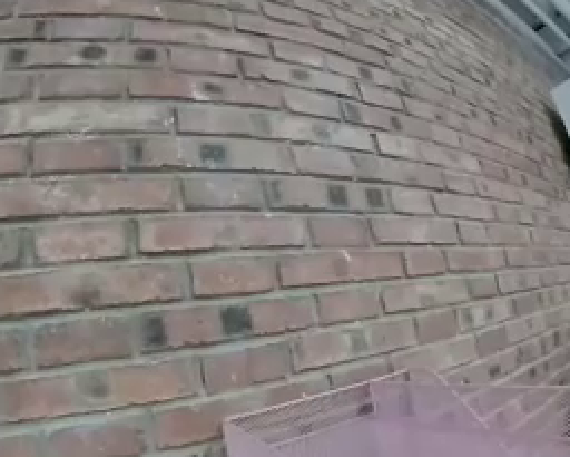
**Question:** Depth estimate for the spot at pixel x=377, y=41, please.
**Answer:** approximately 31 inches

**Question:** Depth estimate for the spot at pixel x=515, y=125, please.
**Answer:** approximately 40 inches

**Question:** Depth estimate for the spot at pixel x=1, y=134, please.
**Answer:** approximately 14 inches

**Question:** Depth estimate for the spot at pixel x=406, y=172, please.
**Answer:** approximately 26 inches

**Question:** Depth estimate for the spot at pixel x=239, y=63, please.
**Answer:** approximately 22 inches

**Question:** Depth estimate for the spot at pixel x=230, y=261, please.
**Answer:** approximately 17 inches

